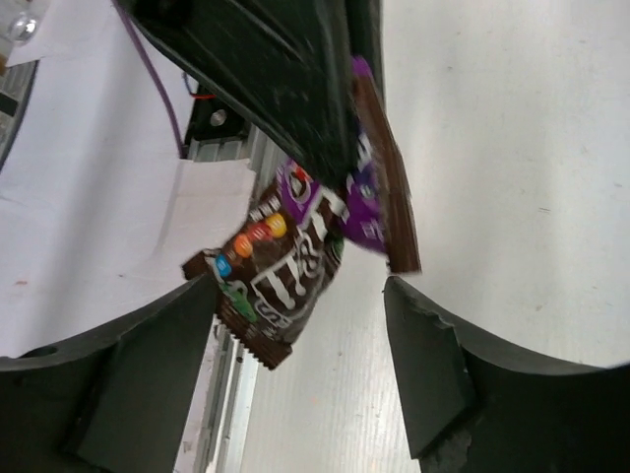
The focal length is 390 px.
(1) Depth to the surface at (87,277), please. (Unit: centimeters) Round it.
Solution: I'd estimate 45cm.
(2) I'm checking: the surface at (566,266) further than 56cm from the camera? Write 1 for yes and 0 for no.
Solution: 0
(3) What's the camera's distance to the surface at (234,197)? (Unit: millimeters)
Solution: Its depth is about 379mm.
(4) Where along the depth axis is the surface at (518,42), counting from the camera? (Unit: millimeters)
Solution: About 301mm.
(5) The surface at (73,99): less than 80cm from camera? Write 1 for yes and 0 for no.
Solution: 1
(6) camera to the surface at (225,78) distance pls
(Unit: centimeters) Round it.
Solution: Looks like 11cm.
